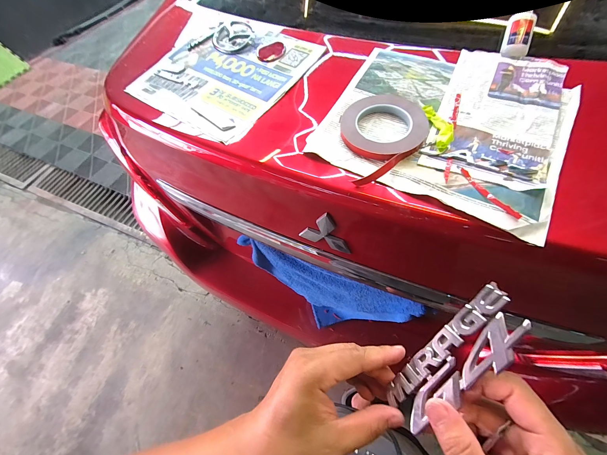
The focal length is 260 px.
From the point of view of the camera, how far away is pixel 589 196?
128.9 centimetres

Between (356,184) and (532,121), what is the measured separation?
27.9cm

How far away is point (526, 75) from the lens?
0.406m

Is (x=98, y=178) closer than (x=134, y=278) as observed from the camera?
No

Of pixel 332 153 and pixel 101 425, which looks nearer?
pixel 332 153

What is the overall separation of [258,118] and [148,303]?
1.476m

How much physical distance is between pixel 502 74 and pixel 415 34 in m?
0.180

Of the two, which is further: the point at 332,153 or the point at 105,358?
the point at 105,358

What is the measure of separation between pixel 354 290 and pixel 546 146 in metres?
0.403

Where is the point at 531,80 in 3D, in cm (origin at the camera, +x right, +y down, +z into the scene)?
(35.4, -22.8, 40.1)

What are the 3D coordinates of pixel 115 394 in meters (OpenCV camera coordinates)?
(-0.928, 0.827, 1.271)

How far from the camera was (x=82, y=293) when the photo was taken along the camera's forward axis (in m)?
1.550

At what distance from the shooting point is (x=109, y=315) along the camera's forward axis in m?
1.468

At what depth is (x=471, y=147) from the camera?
364mm

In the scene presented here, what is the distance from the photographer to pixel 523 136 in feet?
1.192

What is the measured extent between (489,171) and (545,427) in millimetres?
281

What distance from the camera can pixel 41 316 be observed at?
153.5 cm

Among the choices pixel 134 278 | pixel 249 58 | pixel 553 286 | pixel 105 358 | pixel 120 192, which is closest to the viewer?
pixel 249 58

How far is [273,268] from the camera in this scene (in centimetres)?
66.6

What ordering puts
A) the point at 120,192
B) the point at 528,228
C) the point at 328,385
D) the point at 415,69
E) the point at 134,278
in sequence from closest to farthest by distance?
the point at 328,385 < the point at 528,228 < the point at 415,69 < the point at 134,278 < the point at 120,192

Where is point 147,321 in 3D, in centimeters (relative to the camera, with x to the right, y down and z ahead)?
(-86.7, 52.4, 142.9)

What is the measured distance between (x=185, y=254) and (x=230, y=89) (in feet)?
1.777

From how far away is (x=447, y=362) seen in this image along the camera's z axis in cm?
20.6
